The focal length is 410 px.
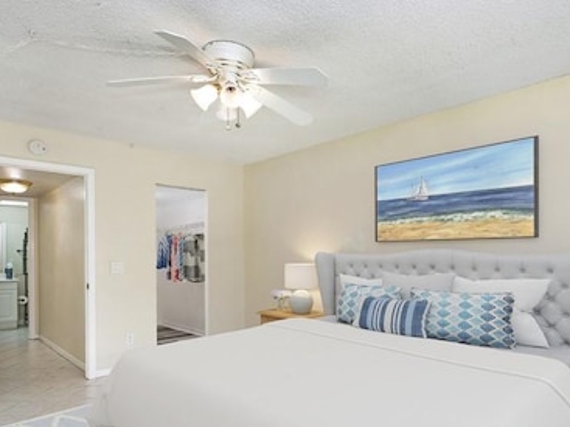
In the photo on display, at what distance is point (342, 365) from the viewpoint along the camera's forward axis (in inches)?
73.4

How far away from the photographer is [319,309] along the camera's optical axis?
4325 millimetres

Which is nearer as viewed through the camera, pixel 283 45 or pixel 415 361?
pixel 415 361

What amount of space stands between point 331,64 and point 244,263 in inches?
131

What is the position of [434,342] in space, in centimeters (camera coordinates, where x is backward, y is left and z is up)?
(-223, -89, -76)

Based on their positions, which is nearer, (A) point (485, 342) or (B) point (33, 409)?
(A) point (485, 342)

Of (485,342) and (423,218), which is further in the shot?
(423,218)

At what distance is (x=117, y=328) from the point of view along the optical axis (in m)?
4.43

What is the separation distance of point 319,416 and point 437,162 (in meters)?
2.51

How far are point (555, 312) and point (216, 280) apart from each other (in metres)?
3.84

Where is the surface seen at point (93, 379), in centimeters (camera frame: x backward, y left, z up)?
(-415, 183, -166)

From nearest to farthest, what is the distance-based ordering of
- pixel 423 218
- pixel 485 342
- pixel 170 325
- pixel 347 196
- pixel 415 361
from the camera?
pixel 415 361, pixel 485 342, pixel 423 218, pixel 347 196, pixel 170 325

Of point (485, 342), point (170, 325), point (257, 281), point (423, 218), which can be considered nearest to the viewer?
point (485, 342)

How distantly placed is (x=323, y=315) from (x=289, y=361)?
6.16ft

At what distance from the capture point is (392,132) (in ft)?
12.1

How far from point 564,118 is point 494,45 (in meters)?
0.79

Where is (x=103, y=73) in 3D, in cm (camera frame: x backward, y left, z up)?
(-296, 114, 88)

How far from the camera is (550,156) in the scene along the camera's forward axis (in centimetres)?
260

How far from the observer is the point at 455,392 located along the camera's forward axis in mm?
1428

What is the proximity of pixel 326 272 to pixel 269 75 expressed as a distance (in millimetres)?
2188

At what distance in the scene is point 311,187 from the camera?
4.51m

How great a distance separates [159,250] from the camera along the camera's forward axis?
24.8 ft

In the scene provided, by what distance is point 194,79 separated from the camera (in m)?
2.46
